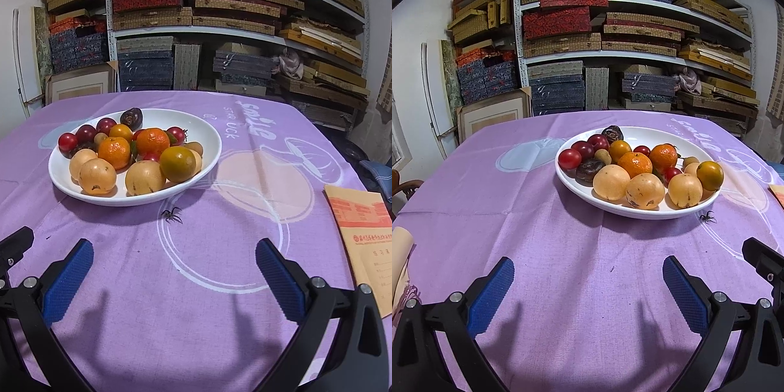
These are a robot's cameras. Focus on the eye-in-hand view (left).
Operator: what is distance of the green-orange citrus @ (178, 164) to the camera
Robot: 19.3 cm
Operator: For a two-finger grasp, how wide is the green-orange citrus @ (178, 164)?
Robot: 3.6 cm
